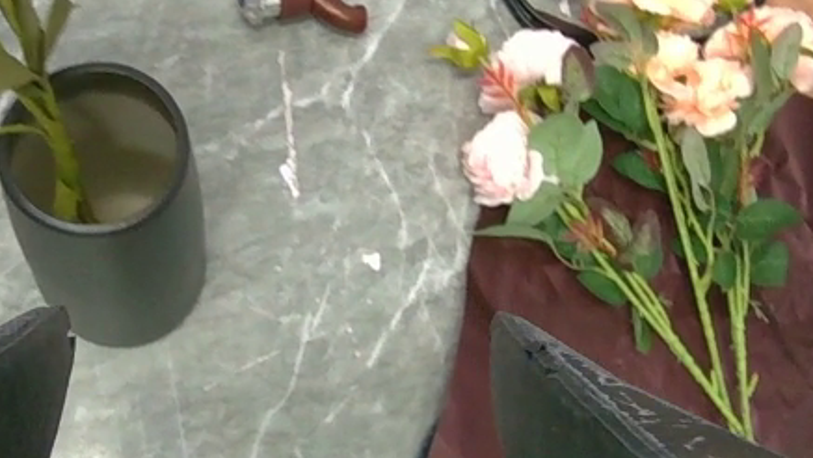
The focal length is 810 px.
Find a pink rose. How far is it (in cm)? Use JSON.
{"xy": [501, 164], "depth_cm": 51.0}
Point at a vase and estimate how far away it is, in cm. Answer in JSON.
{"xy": [118, 269], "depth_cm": 33.0}
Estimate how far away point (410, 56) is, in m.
0.572
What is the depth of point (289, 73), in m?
0.553
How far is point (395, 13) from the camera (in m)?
0.578
